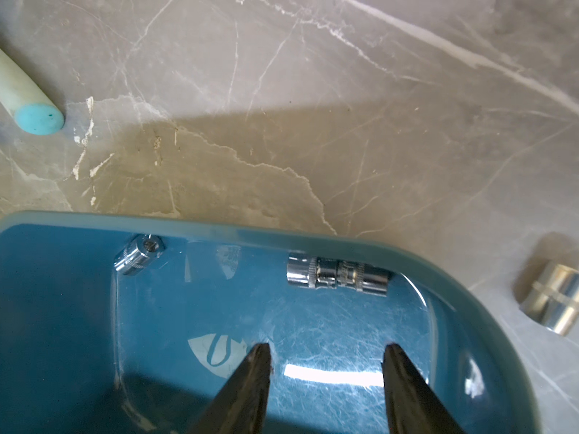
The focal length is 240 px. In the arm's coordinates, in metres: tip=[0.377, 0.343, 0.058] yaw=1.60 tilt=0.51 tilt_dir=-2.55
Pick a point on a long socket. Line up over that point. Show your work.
Long socket: at (337, 276)
Spot straight below the gripper: (343, 310)
Error right in the image ≈ 0.000 m
Error up in the image ≈ 0.022 m
Image right, in the arm's axes = (cos(yaw), sin(yaw)) = (cos(1.60), sin(1.60)) = (-0.029, 1.000)
Image up, in the arm's axes = (-sin(yaw), cos(yaw)) = (-1.000, -0.029)
Move = error right * image right + error up * image up = 0.000 * (-0.029, 1.000) + 0.022 * (-1.000, -0.029) = (-0.022, -0.001) m
New position = tip + move = (0.377, 0.343) + (-0.022, -0.001) = (0.355, 0.342) m
Length of the move = sqrt((-0.022)^2 + (-0.001)^2) = 0.022 m
Lined up before moving (within 0.02 m)? 0.022 >= 0.02, so no
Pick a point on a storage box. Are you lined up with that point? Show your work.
Storage box: at (42, 300)
Spot straight below the gripper: (343, 310)
Error right in the image ≈ -0.168 m
Error up in the image ≈ 0.003 m
Image right, in the arm's axes = (cos(yaw), sin(yaw)) = (cos(1.60), sin(1.60)) = (-0.029, 1.000)
Image up, in the arm's axes = (-sin(yaw), cos(yaw)) = (-1.000, -0.029)
Move = error right * image right + error up * image up = -0.168 * (-0.029, 1.000) + 0.003 * (-1.000, -0.029) = (0.002, -0.168) m
New position = tip + move = (0.377, 0.343) + (0.002, -0.168) = (0.379, 0.175) m
Length of the move = sqrt(0.002^2 + (-0.168)^2) = 0.168 m
Lined up (within 0.02 m)? 0.168 >= 0.02, so no
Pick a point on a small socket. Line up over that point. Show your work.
Small socket: at (138, 254)
Spot straight below the gripper: (343, 310)
Error right in the image ≈ -0.129 m
Error up in the image ≈ 0.026 m
Image right, in the arm's axes = (cos(yaw), sin(yaw)) = (cos(1.60), sin(1.60)) = (-0.029, 1.000)
Image up, in the arm's axes = (-sin(yaw), cos(yaw)) = (-1.000, -0.029)
Move = error right * image right + error up * image up = -0.129 * (-0.029, 1.000) + 0.026 * (-1.000, -0.029) = (-0.022, -0.130) m
New position = tip + move = (0.377, 0.343) + (-0.022, -0.130) = (0.355, 0.213) m
Length of the move = sqrt((-0.022)^2 + (-0.130)^2) = 0.132 m
Lined up before moving (within 0.02 m)? 0.132 >= 0.02, so no
